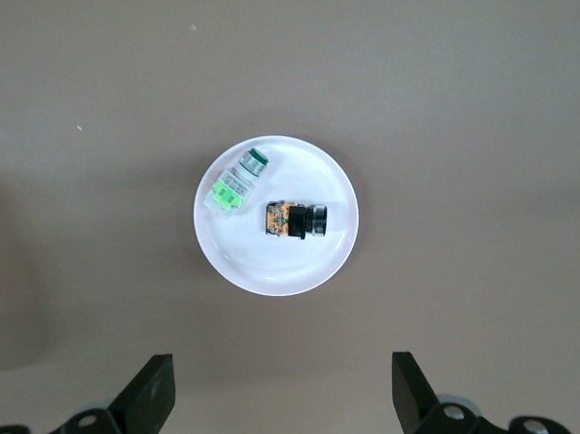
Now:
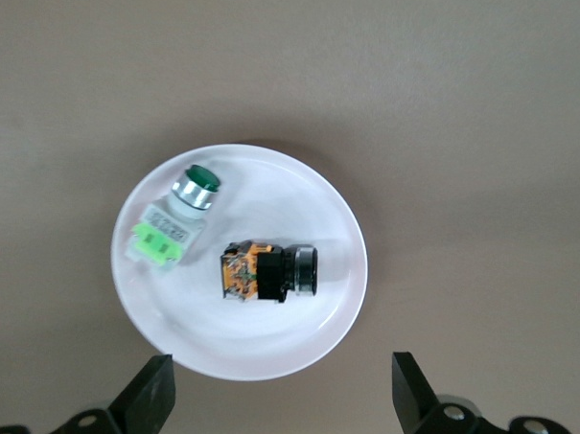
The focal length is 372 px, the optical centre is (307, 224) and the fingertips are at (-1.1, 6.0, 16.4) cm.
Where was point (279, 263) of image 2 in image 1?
[303, 213]
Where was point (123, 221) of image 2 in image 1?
[204, 181]
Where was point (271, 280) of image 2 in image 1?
[297, 223]
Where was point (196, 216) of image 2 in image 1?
[253, 179]
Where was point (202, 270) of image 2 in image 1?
[249, 218]
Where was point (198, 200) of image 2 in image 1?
[256, 169]
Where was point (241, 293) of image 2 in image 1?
[277, 231]
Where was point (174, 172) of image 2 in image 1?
[239, 152]
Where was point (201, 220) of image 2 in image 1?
[253, 185]
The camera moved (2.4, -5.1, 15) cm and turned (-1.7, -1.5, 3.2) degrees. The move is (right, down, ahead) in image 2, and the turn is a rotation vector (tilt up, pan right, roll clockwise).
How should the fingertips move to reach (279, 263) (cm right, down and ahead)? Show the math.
Same point in image 1: (303, 213)
Lens distortion: small
With the camera's turn undone = (303, 213) rotated by (1.7, 1.5, -3.2) degrees = (312, 202)
Disparity in y = 202 − 263 = -61 px
Pixels from centre = 202 − 224 = -22 px
Depth = (focal length × move down − pixels from centre × move ahead) ÷ disparity = (372 × (-5.1) − (-22) × 15) ÷ (-61) = (-1897.2 − (-330)) ÷ (-61) = -1567.2 ÷ (-61) = 25.7 cm
Right of the camera = (x − centre x) × depth ÷ focal length = (279 − 307) × 25.7 ÷ 372 = -1.9 cm
Down from the camera = (y − centre y) × depth ÷ focal length = (263 − 224) × 25.7 ÷ 372 = 2.7 cm
From the fingertips = (right, down, depth) − fingertips = (-1.9, 2.7, 25.7) − (-1.1, 6.0, 16.4) = (-0.8, -3.3, 9.3) cm
Between the fingers? no
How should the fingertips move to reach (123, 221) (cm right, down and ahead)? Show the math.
Same point in image 1: (204, 181)
Lens distortion: small
With the camera's turn undone = (204, 181) rotated by (1.7, 1.5, -3.2) degrees = (212, 176)
Disparity in x = 212 − 123 = 89 px
Pixels from centre = 212 − 307 = -95 px
Depth = (focal length × move right − pixels from centre × move ahead) ÷ disparity = (372 × 2.4 − (-95) × 15) ÷ 89 = (892.8 − (-1425)) ÷ 89 = 2317.8 ÷ 89 = 26.0 cm
Right of the camera = (x − centre x) × depth ÷ focal length = (123 − 307) × 26.0 ÷ 372 = -12.9 cm
Down from the camera = (y − centre y) × depth ÷ focal length = (221 − 224) × 26.0 ÷ 372 = -0.2 cm
From the fingertips = (right, down, depth) − fingertips = (-12.9, -0.2, 26.0) − (-1.1, 6.0, 16.4) = (-11.8, -6.2, 9.6) cm
Between the fingers? no
